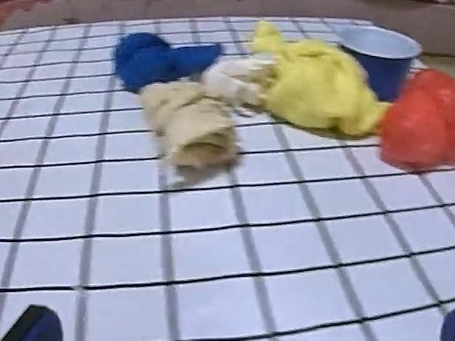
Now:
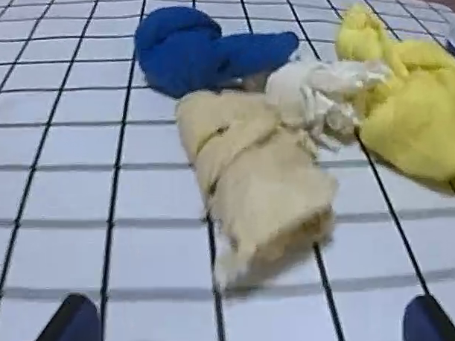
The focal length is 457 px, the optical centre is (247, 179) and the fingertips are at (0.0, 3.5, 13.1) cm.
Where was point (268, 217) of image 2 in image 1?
[187, 136]
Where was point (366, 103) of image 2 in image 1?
[267, 82]
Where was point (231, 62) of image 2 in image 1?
[177, 65]
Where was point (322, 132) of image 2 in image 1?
[241, 106]
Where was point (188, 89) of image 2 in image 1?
[146, 83]
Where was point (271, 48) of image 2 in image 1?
[204, 54]
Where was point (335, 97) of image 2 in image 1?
[244, 79]
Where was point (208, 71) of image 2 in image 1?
[161, 71]
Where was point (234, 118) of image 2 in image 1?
[173, 94]
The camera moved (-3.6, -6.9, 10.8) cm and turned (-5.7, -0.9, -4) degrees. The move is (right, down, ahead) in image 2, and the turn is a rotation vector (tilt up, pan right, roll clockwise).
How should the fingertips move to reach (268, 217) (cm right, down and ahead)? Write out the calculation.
Match in image 1: (187, 136)
Lens distortion: small
Corrected for the turn = (187, 136) rotated by (5.7, 0.9, 4) degrees = (198, 86)
Shift in y = 86 - 217 = -131 px
Pixels from centre = 86 - 179 = -93 px
Depth = (focal length · move down - pixels from centre · move ahead) / shift = (457 · (-6.9) - (-93) · 10.8) / (-131) = (-3153.3 - (-1004.4)) / (-131) = -2148.9 / (-131) = 16.4 cm
Right of the camera = (x - centre x) · depth / focal length = (268 - 247) · 16.4 / 457 = 0.8 cm
Down from the camera = (y - centre y) · depth / focal length = (217 - 179) · 16.4 / 457 = 1.4 cm
From the fingertips = (right, down, depth) - fingertips = (0.8, 1.4, 16.4) - (0.0, 3.5, 13.1) = (0.8, -2.1, 3.3) cm
Between the fingers? no
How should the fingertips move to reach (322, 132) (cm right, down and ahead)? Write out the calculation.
Match in image 1: (241, 106)
Lens distortion: small
Corrected for the turn = (241, 106) rotated by (5.7, 0.9, 4) degrees = (255, 59)
Shift in y = 59 - 132 = -73 px
Pixels from centre = 59 - 179 = -120 px
Depth = (focal length · move down - pixels from centre · move ahead) / shift = (457 · (-6.9) - (-120) · 10.8) / (-73) = (-3153.3 - (-1296)) / (-73) = -1857.3 / (-73) = 25.4 cm
Right of the camera = (x - centre x) · depth / focal length = (322 - 247) · 25.4 / 457 = 4.2 cm
Down from the camera = (y - centre y) · depth / focal length = (132 - 179) · 25.4 / 457 = -2.6 cm
From the fingertips = (right, down, depth) - fingertips = (4.2, -2.6, 25.4) - (0.0, 3.5, 13.1) = (4.2, -6.1, 12.3) cm
Between the fingers? no
